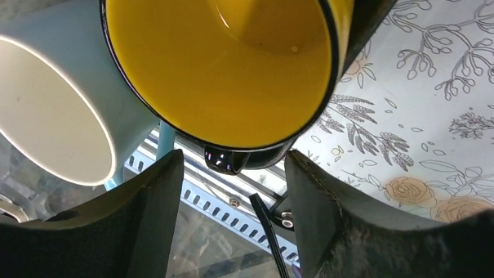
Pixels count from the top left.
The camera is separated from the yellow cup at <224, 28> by 18.4 cm.
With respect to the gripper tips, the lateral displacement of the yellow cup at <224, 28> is 0.6 cm left.
